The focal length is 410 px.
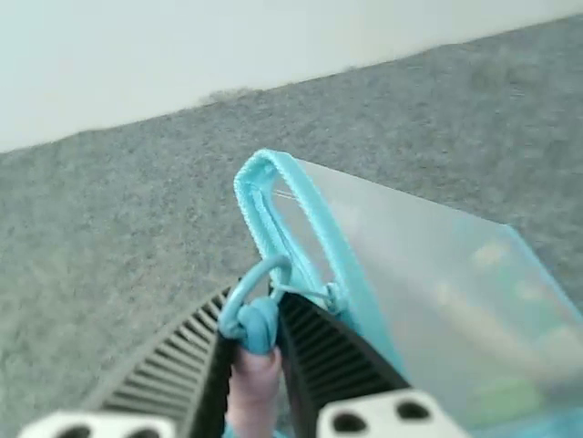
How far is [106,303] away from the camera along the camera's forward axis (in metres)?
0.284

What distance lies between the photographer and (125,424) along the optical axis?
7.1 cm

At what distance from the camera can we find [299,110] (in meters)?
0.388

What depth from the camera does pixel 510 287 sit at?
0.241 m

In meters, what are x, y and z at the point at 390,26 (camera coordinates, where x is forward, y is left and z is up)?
(0.421, -0.102, 0.199)

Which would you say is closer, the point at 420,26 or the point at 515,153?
the point at 515,153

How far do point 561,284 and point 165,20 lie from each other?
0.360 metres

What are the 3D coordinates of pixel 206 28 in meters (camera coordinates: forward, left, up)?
(0.370, 0.076, 0.173)

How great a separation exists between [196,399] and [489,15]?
471 mm

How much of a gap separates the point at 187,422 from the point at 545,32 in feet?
1.592

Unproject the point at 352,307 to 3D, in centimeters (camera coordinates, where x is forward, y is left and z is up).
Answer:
(12.1, -1.8, -2.5)

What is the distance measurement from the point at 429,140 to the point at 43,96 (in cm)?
33.9

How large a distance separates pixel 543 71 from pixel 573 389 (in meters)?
0.291

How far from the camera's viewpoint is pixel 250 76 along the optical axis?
1.354ft

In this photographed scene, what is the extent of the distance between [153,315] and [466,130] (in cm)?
28.4

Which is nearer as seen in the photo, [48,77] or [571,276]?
[571,276]

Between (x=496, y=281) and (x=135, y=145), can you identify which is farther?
(x=135, y=145)

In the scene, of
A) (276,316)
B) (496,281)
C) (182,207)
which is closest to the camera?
(276,316)

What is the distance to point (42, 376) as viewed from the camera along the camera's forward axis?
0.844 feet

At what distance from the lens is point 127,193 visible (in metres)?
0.345

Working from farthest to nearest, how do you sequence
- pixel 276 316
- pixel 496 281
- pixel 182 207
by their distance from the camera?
pixel 182 207 → pixel 496 281 → pixel 276 316

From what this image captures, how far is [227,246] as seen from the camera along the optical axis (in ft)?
0.982

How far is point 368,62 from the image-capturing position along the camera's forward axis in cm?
42.9
